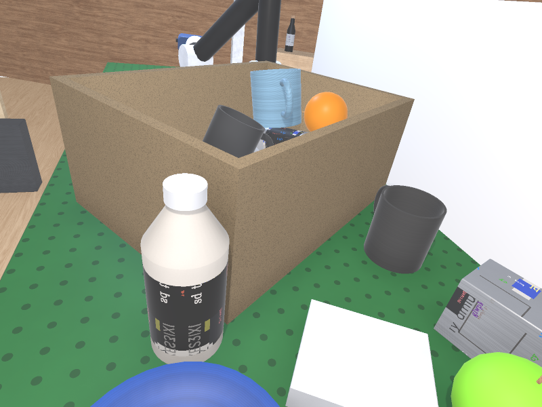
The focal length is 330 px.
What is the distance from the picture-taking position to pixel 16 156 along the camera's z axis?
1.977 m

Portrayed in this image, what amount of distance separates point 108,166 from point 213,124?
138 millimetres

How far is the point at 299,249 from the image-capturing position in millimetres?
398

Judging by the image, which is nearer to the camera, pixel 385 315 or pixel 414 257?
pixel 385 315

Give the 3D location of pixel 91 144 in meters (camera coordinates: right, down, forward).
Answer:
(-0.204, -0.067, 0.379)

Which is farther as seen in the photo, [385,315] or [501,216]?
[501,216]

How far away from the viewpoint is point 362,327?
0.310 m

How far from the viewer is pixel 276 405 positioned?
0.825 ft

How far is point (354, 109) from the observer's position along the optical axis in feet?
1.885

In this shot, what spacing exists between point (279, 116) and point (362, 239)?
22.3cm

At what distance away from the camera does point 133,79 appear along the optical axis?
451 millimetres

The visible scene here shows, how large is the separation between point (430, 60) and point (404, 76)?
100 mm

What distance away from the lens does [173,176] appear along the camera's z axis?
9.34 inches

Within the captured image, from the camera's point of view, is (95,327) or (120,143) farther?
(120,143)

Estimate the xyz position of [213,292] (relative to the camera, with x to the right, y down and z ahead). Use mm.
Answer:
(-44, 68, 255)

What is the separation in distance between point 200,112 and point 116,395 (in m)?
0.437

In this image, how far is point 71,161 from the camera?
17.04 inches

